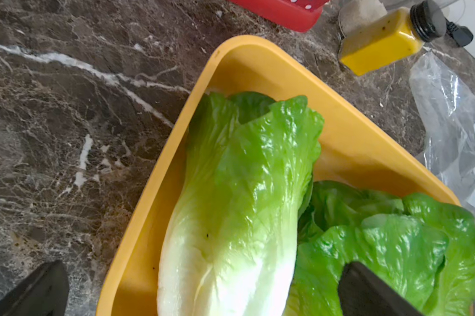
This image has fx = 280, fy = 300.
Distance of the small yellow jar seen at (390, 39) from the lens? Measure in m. 0.327
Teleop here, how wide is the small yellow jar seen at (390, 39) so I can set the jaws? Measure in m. 0.051
